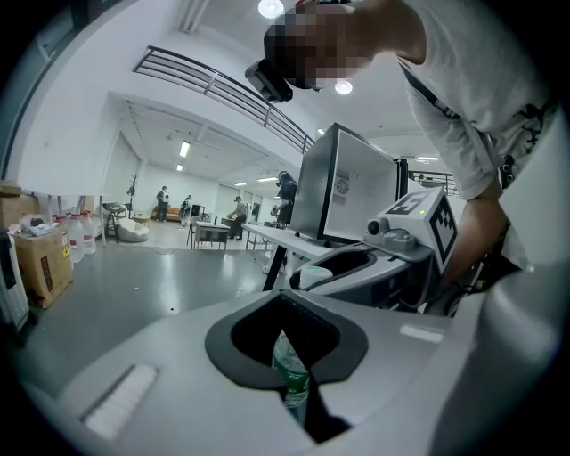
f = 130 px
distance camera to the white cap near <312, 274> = 5.3 in
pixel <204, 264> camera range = 68.5 in
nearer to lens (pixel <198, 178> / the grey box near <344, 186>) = the grey box near <344, 186>
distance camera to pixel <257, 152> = 137.3 in
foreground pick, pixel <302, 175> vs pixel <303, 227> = pixel <303, 227>
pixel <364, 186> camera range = 28.3 in
